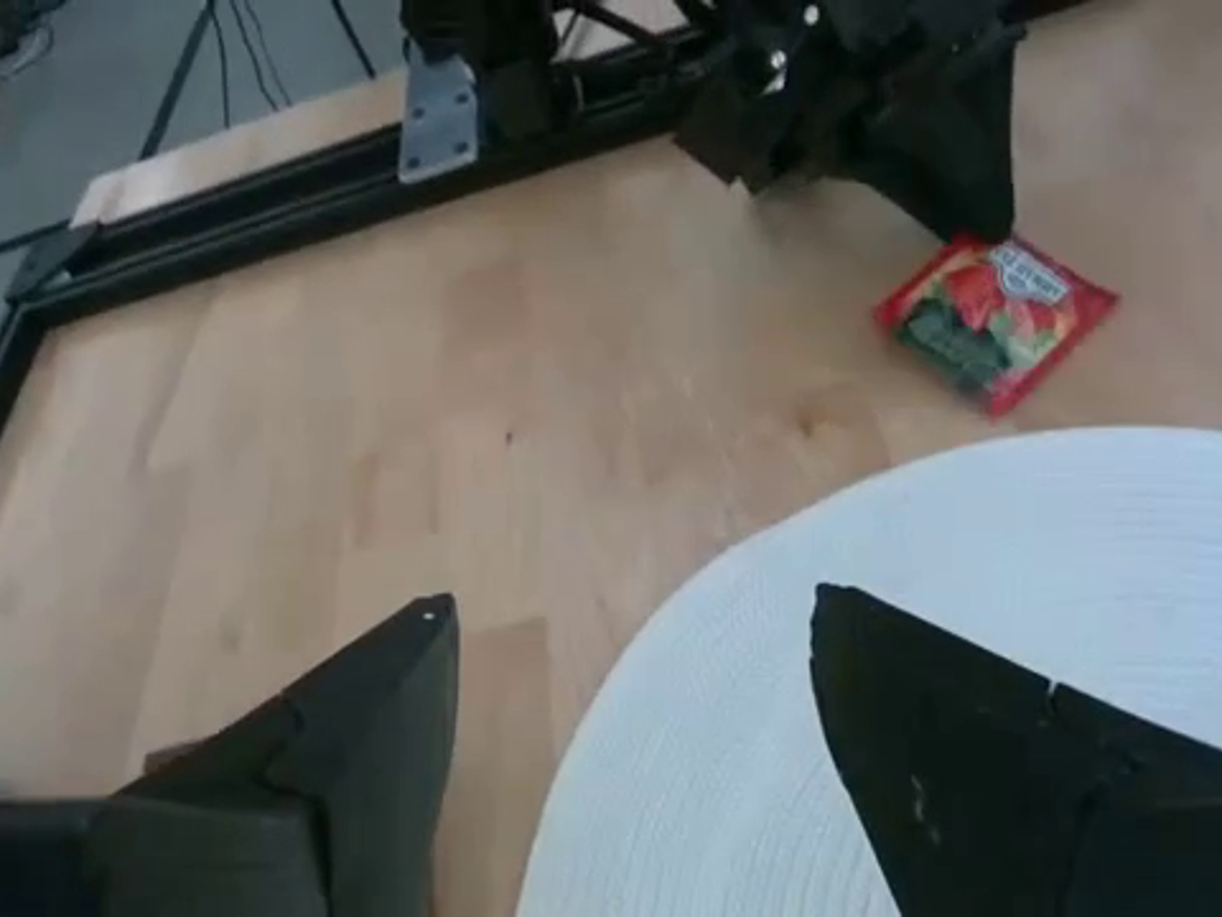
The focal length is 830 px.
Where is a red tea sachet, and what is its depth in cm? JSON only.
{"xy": [994, 309], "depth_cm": 31.1}
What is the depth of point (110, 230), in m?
0.56
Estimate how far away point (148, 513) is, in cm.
42.0
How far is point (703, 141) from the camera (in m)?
0.32
